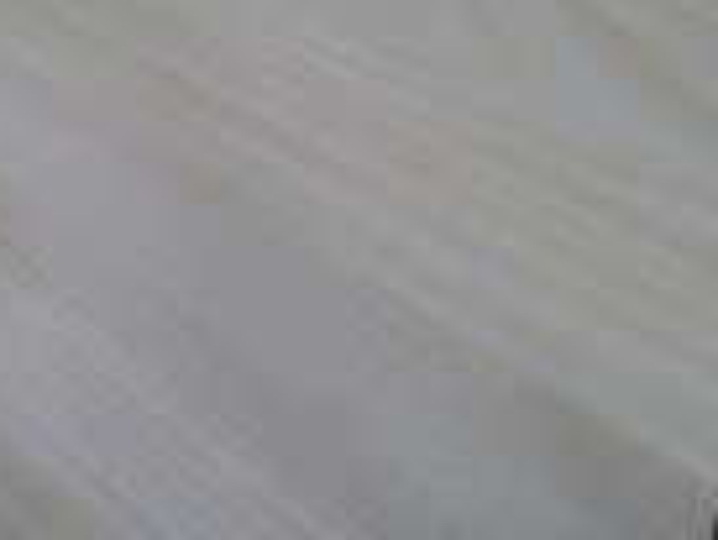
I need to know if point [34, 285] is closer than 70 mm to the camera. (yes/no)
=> no
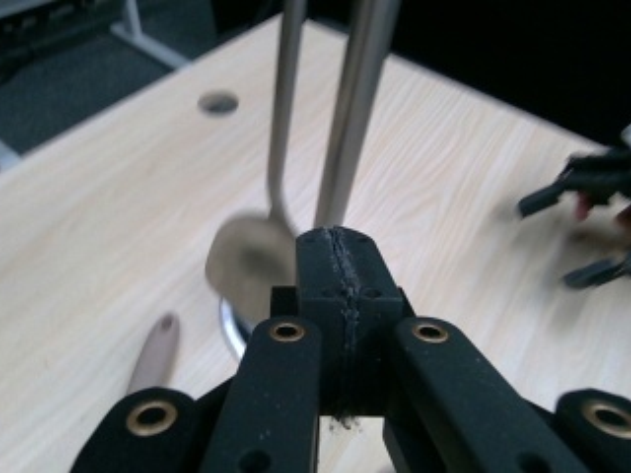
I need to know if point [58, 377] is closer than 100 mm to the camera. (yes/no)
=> no
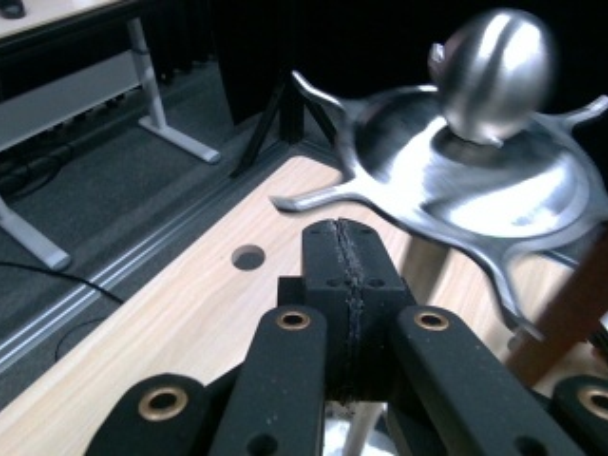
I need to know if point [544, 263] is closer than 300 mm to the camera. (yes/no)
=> no
